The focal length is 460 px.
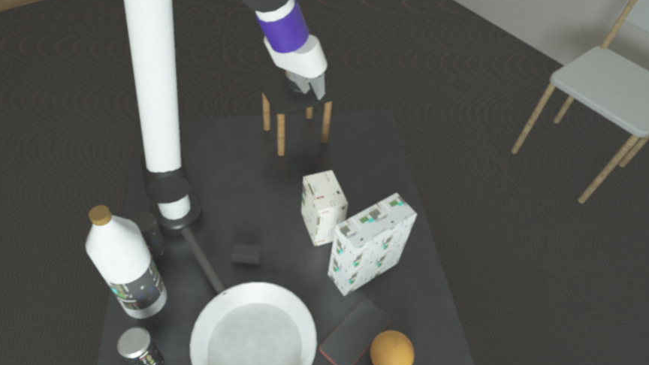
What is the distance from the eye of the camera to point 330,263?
980 mm

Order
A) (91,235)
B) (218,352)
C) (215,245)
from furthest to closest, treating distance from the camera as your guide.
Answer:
(215,245) > (218,352) > (91,235)

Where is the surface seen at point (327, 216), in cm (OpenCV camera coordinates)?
(0.6, 7.4, 98.5)

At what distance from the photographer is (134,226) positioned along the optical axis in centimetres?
78.7

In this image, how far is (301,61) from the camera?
2.673 feet

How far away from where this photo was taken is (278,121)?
1.144 m

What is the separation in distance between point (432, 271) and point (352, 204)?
0.252m

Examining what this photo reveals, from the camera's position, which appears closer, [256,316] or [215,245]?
[256,316]

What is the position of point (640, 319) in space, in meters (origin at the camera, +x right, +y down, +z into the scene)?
(1.217, 0.529, 1.767)

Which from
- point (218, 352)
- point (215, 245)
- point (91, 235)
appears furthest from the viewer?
point (215, 245)

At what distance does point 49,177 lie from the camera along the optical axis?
1.990 meters

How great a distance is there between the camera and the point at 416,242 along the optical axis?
1094 millimetres

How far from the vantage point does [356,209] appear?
114.3 centimetres

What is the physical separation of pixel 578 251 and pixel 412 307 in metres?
1.309

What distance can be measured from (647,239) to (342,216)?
5.621 feet

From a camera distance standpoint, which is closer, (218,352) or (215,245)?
(218,352)

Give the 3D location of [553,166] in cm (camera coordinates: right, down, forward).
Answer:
(112.3, -7.9, 225.2)

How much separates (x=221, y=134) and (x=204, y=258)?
430mm

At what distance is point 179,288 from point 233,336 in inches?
6.55

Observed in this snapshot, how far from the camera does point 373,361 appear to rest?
34.22 inches

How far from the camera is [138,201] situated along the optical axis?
1.110m

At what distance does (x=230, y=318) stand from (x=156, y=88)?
18.89 inches

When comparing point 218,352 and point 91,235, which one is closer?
point 91,235
